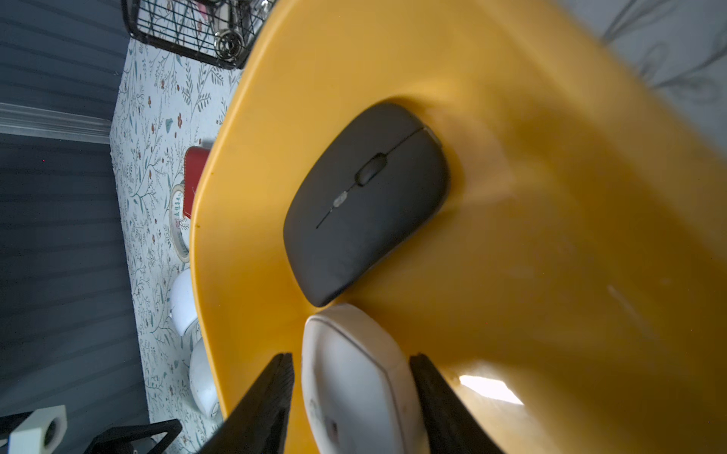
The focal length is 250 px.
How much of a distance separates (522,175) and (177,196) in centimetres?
37.5

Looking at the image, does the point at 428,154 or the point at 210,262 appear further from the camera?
the point at 210,262

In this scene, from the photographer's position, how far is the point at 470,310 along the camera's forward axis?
10.3 cm

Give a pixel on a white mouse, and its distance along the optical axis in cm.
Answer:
(354, 377), 8.5 cm

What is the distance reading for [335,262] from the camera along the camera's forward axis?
12.2cm

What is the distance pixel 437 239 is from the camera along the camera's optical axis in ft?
0.358

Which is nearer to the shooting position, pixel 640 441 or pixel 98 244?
pixel 640 441

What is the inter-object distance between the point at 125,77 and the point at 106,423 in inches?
26.84

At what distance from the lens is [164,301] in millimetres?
426

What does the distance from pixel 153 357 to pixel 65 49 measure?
570 mm

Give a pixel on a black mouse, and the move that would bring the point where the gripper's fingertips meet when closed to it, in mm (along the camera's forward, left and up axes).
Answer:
(366, 205), offset (12, -5, 57)

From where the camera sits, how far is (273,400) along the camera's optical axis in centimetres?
7.5

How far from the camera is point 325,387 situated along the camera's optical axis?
0.316ft

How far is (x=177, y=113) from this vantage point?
31.9 centimetres

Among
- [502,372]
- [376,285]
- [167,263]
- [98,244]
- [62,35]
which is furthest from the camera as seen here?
[98,244]

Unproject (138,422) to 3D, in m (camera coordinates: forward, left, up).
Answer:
(0.582, 0.490, -0.429)

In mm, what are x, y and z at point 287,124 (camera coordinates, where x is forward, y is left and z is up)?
(104, 26, 37)

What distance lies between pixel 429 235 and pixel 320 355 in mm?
65

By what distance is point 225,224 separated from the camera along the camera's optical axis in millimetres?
134
